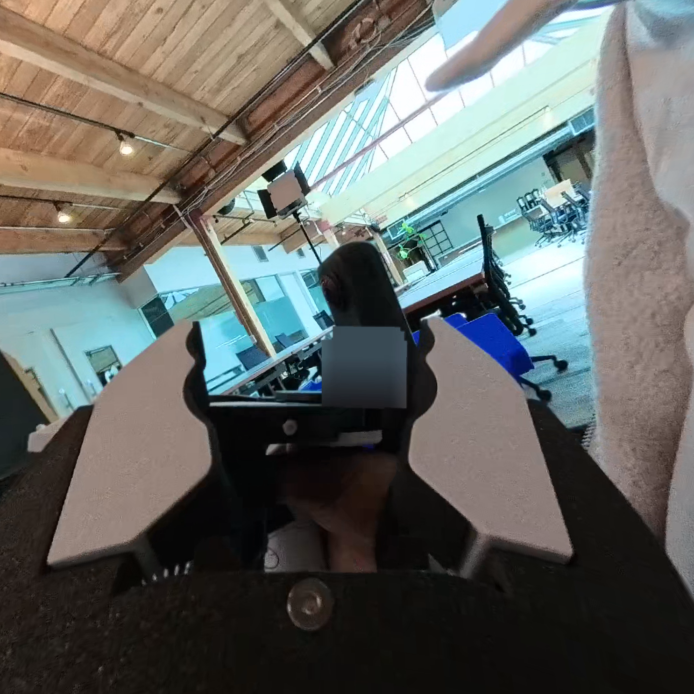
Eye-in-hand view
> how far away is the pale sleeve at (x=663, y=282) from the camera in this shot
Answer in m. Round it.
Roughly 0.14m.
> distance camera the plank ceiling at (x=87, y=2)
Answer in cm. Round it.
Maybe 229cm.
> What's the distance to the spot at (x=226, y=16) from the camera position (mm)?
Looks like 2966mm.
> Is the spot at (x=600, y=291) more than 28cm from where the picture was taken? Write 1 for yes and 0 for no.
0
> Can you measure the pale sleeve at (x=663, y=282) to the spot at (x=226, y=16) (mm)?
Around 4054mm, point to point.
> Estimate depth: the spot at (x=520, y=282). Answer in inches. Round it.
The depth is 197in.
